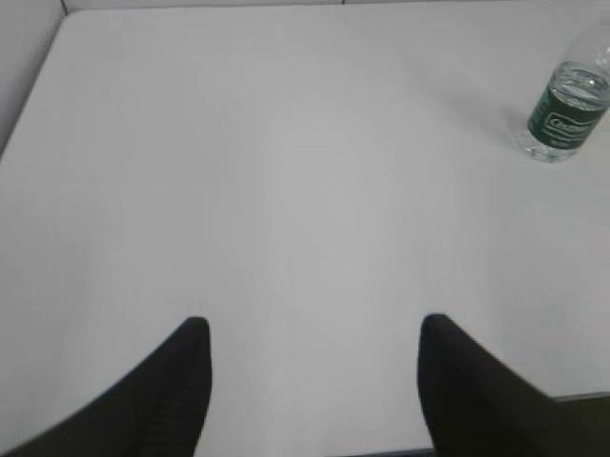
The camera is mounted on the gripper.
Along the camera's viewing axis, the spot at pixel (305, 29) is 65cm out.
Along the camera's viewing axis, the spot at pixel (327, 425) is 33cm out.
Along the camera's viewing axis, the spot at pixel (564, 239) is 44cm out.
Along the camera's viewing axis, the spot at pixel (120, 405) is 8cm out.
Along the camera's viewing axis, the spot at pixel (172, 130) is 51cm out.
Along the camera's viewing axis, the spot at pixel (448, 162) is 49cm out.
